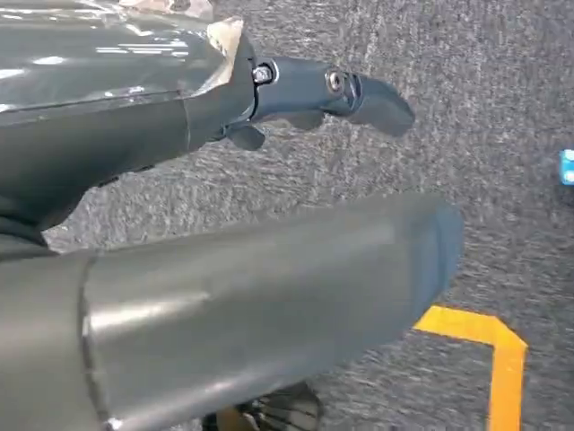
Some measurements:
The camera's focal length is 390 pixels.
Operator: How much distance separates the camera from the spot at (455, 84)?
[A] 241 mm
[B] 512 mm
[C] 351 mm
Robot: B
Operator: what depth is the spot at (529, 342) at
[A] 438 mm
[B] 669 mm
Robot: A
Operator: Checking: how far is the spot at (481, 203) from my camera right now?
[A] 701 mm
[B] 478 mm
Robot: B
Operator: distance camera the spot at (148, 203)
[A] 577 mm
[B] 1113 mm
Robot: A
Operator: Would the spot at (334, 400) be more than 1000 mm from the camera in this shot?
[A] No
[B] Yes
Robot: A
